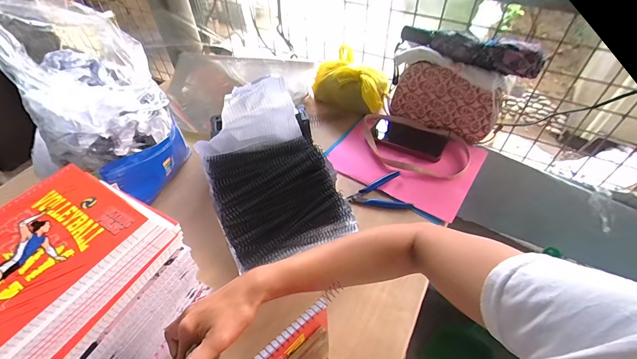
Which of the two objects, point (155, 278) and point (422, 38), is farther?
point (422, 38)

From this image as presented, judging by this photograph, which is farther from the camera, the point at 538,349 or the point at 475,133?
the point at 475,133

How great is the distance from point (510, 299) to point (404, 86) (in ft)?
1.825

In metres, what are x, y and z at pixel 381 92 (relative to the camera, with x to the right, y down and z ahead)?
(0.150, -0.206, 0.757)

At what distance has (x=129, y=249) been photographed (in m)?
0.316

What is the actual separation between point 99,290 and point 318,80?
25.96 inches

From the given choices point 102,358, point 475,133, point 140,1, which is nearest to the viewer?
point 102,358

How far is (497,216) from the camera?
976 millimetres

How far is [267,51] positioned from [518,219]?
2.929 feet

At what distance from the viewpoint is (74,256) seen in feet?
0.980

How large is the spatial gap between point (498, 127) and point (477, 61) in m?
0.196

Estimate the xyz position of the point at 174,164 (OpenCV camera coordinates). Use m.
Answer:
(-0.285, -0.030, 0.628)

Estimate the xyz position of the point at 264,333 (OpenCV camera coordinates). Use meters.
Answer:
(-0.075, 0.210, 0.435)

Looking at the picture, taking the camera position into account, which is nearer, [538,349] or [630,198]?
[538,349]

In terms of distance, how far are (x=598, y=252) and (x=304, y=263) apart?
944 millimetres

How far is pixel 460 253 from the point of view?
1.142 feet

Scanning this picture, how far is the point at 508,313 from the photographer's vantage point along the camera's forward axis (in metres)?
0.244

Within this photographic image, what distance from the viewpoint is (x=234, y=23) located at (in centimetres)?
97.7

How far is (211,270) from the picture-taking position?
1.825 feet

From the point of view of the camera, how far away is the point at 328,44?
2.839ft

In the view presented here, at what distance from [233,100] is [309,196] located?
0.736 feet

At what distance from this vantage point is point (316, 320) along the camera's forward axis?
0.360m

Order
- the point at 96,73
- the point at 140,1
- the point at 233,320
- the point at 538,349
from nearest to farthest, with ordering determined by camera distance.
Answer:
1. the point at 538,349
2. the point at 233,320
3. the point at 96,73
4. the point at 140,1
